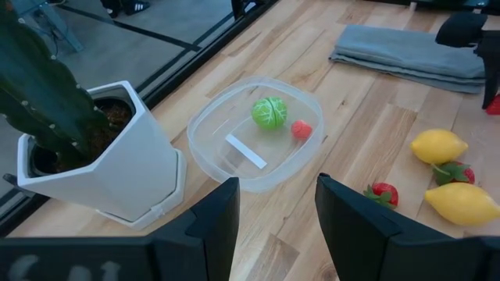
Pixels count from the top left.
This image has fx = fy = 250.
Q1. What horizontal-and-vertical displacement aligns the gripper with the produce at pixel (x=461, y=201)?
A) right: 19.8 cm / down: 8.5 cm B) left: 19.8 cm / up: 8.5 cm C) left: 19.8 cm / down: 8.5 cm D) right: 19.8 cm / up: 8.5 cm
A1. A

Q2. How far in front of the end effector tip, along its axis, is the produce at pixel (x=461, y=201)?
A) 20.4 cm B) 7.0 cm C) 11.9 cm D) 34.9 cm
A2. C

